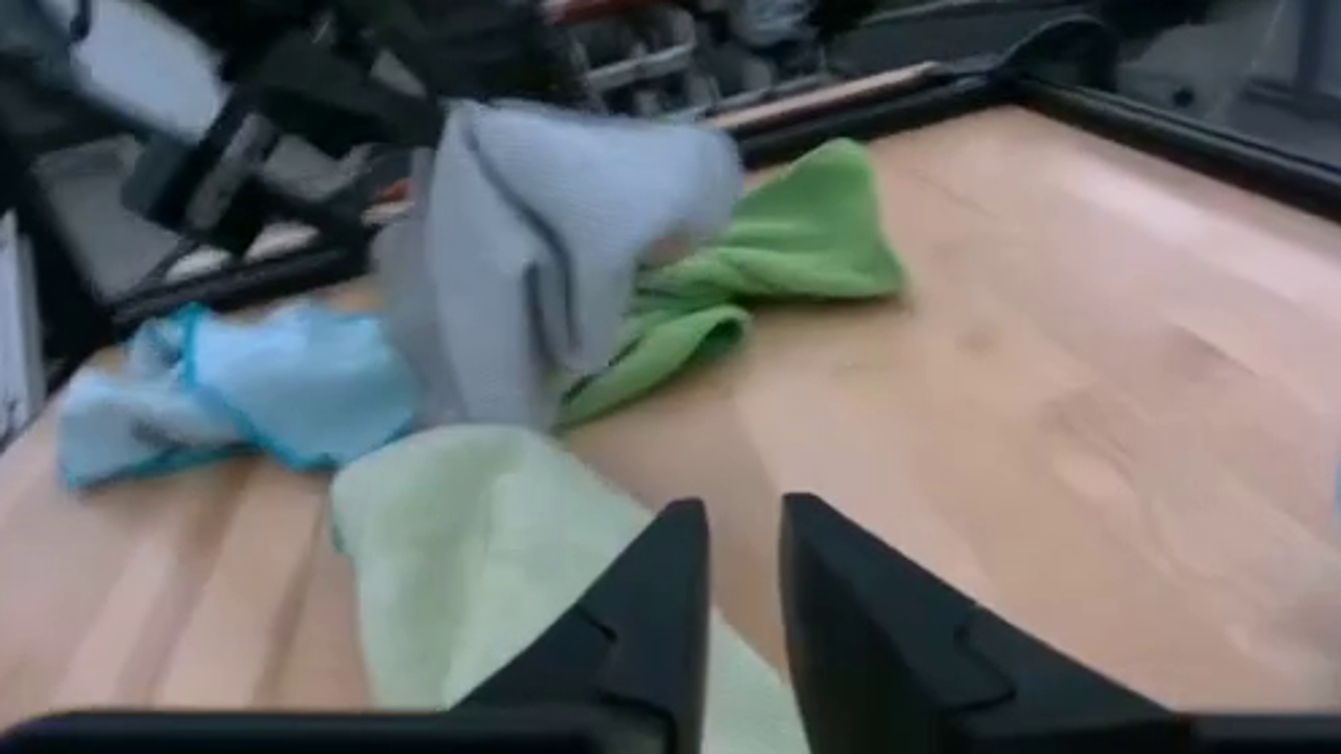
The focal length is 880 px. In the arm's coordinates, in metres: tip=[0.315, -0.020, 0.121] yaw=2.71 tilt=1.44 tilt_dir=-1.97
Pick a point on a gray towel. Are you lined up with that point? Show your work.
Gray towel: pixel (564, 197)
Spot straight below the gripper: below the picture
Error right in the picture ≈ -0.042 m
Error up in the picture ≈ 0.179 m
Picture right, in the arm's axes = (cos(yaw), sin(yaw)) = (cos(2.71), sin(2.71)) = (-0.908, 0.418)
Picture up, in the arm's axes = (-sin(yaw), cos(yaw)) = (-0.418, -0.908)
Move = error right × picture right + error up × picture up = -0.042 × (-0.908, 0.418) + 0.179 × (-0.418, -0.908) = (-0.037, -0.180) m
New position = tip + move = (0.315, -0.020) + (-0.037, -0.180) = (0.278, -0.200) m
Length of the move = √((-0.037)² + (-0.180)²) = 0.184 m
Lined up (within 0.02 m)? 0.184 ≥ 0.02, so no
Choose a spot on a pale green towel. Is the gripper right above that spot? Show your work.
Pale green towel: pixel (480, 523)
Spot straight below the gripper: below the picture
Error right in the picture ≈ -0.104 m
Error up in the picture ≈ 0.169 m
Picture right, in the arm's axes = (cos(yaw), sin(yaw)) = (cos(2.71), sin(2.71)) = (-0.908, 0.418)
Picture up, in the arm's axes = (-sin(yaw), cos(yaw)) = (-0.418, -0.908)
Move = error right × picture right + error up × picture up = -0.104 × (-0.908, 0.418) + 0.169 × (-0.418, -0.908) = (0.024, -0.197) m
New position = tip + move = (0.315, -0.020) + (0.024, -0.197) = (0.339, -0.217) m
Length of the move = √(0.024² + (-0.197)²) = 0.198 m
Lined up (within 0.02 m)? 0.198 ≥ 0.02, so no
